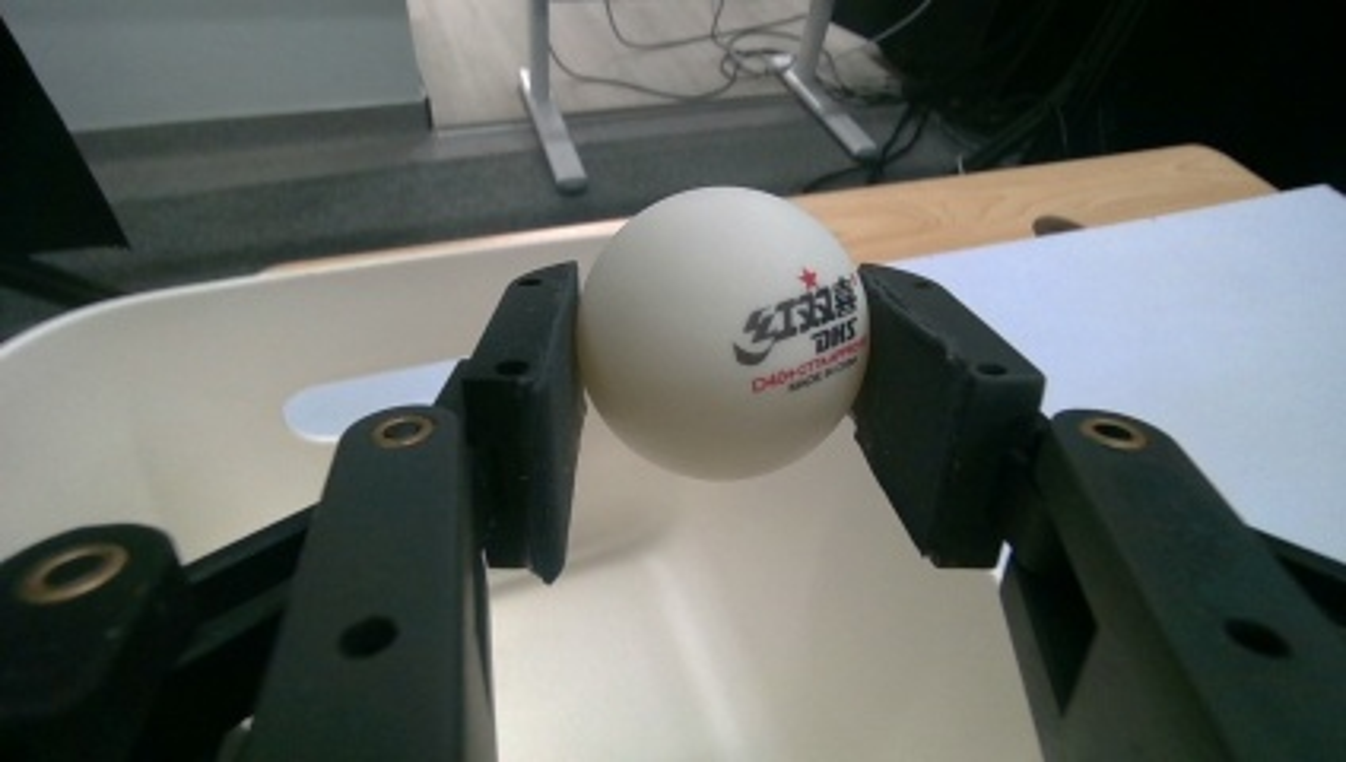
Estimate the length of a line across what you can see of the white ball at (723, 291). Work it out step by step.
Real size ~ 4.4 cm
Edge pixels: (723, 188), (723, 477)
Size in the image = 477 - 188 = 289 px
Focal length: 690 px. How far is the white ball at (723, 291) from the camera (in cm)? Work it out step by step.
Depth = focal length * real size / size in the image = 690 * 4.4 / 289 = 10.5 cm
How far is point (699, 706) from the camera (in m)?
0.238
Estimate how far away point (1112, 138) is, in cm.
146.0
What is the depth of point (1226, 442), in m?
0.364
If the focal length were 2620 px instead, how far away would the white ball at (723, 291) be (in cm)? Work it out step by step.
Depth = focal length * real size / size in the image = 2620 * 4.4 / 289 = 39.9 cm
